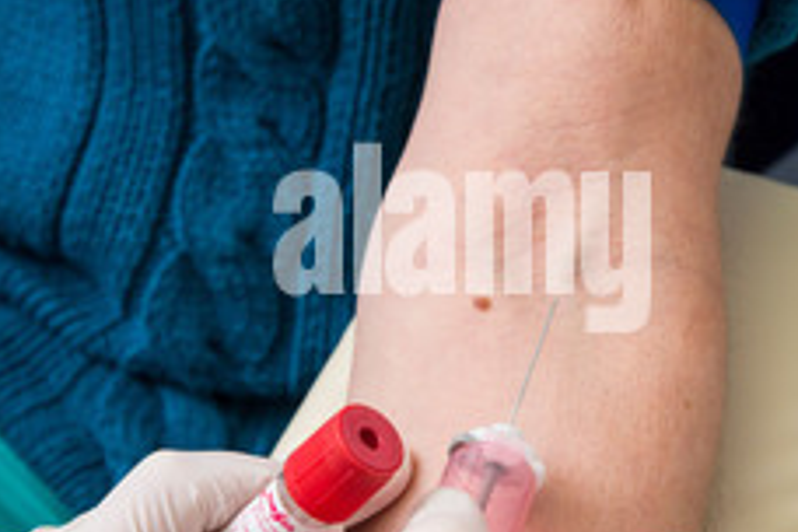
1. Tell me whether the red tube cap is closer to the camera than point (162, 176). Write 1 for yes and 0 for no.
1
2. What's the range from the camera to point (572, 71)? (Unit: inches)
24.0 inches
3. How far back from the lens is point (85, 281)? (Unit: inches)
29.7 inches
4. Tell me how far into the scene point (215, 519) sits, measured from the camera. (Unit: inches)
23.0 inches
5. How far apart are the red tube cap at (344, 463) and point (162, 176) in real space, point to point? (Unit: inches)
8.2 inches
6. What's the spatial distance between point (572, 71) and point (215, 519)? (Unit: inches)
5.3 inches
